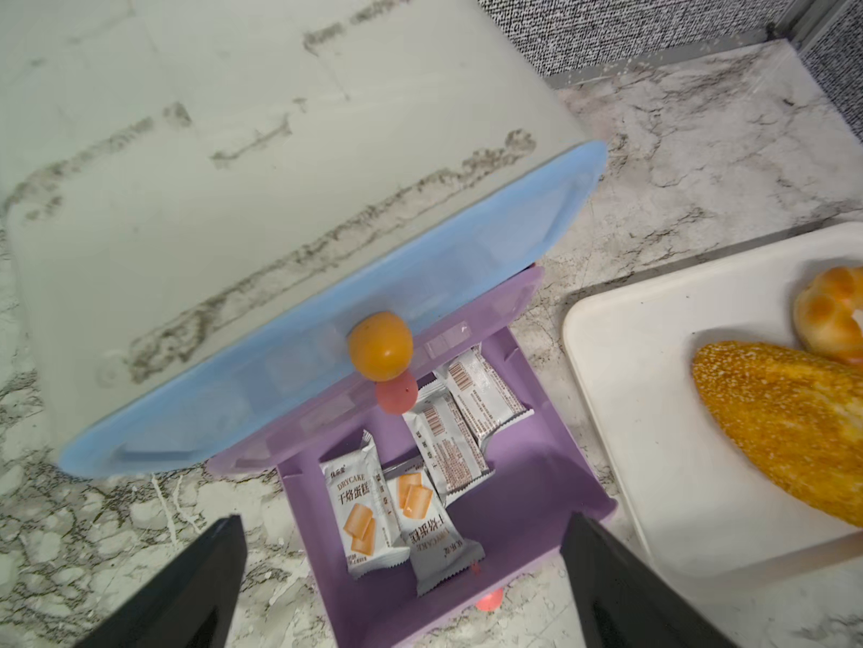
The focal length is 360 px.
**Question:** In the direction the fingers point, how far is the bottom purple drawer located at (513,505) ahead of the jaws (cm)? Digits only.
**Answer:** 13.1

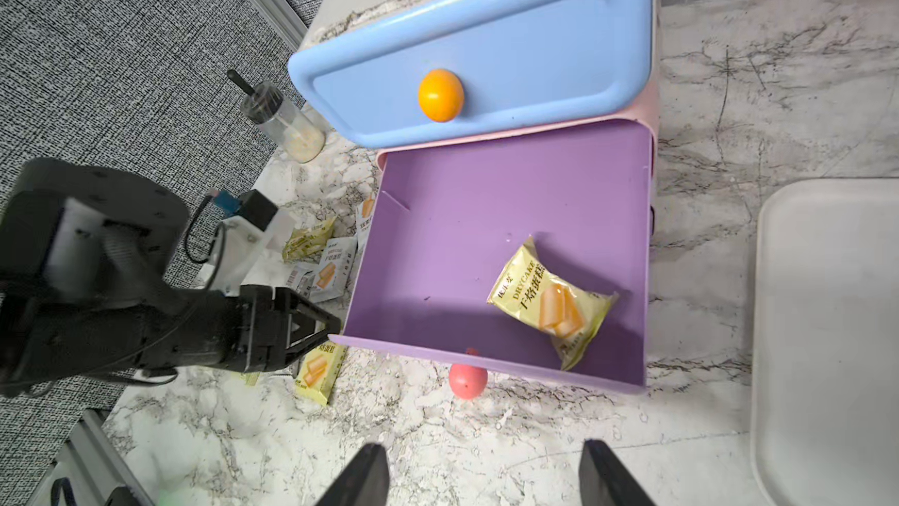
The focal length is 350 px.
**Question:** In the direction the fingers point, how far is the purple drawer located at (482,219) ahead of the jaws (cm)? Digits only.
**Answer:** 19.3

